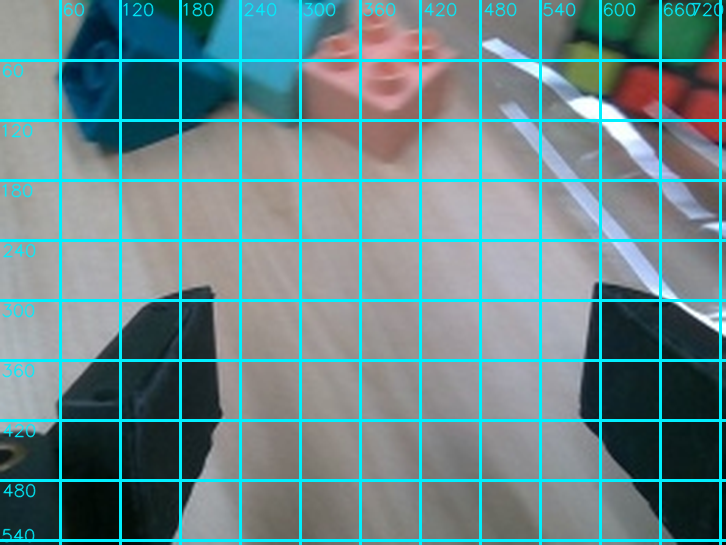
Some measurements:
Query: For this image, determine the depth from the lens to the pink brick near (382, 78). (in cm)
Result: Estimated at 15.6 centimeters.
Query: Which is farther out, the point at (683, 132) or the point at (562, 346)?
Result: The point at (683, 132), by depth.
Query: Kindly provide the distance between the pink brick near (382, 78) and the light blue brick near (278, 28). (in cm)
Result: I'd say 3.5 centimeters.
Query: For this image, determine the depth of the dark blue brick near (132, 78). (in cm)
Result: 15.5 centimeters, roughly.
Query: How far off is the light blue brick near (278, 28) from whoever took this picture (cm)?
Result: Close to 16.7 centimeters.
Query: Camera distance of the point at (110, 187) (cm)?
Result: It's roughly 16.4 centimeters from the lens.
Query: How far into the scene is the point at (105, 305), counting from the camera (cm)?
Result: Looks like 14.3 centimeters.
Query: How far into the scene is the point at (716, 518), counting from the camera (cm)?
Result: 7.0 centimeters.
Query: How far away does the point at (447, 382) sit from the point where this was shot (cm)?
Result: The depth is 13.4 centimeters.
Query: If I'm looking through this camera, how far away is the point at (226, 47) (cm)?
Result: It's roughly 17.4 centimeters from the lens.
